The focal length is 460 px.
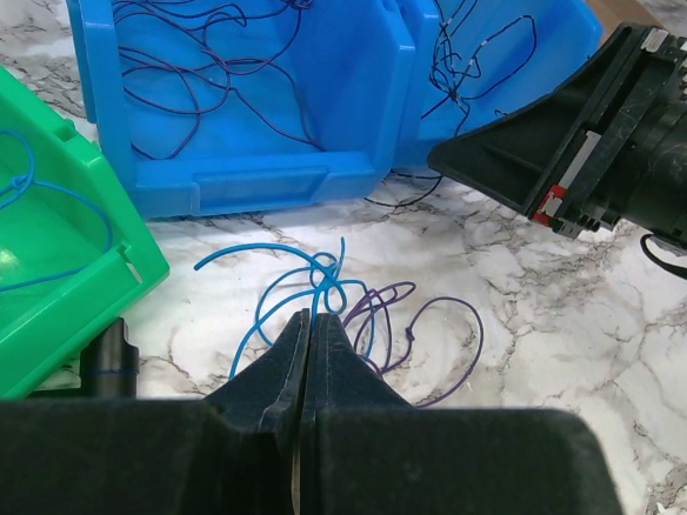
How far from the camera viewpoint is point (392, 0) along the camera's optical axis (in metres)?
0.244

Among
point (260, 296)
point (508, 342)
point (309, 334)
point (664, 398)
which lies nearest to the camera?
point (309, 334)

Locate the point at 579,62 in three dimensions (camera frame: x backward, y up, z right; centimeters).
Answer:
(-31.7, 13.3, 16.1)

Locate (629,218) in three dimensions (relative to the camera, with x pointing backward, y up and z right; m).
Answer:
(-0.228, 0.019, 0.141)

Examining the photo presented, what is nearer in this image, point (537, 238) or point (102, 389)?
point (102, 389)

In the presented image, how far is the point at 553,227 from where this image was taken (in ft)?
0.775

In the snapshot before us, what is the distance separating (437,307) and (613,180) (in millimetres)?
134

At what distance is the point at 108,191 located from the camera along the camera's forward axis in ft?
0.618

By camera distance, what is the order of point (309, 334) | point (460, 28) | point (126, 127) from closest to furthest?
1. point (309, 334)
2. point (126, 127)
3. point (460, 28)

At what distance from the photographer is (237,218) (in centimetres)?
28.5

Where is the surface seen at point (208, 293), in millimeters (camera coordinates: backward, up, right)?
(-259, -20, -76)

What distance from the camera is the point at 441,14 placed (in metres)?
0.417

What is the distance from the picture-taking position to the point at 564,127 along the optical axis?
0.238m

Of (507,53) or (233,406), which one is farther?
(507,53)

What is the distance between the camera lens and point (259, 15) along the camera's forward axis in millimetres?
337

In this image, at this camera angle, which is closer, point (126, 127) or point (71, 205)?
point (126, 127)

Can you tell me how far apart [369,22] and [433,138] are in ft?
0.259

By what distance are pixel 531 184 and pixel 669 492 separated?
255 mm

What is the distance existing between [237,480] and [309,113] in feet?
1.004

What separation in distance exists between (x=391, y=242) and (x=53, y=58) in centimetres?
24.4

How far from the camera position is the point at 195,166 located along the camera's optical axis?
8.91 inches

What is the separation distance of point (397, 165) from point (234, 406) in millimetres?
254

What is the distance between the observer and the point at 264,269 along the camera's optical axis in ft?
0.910
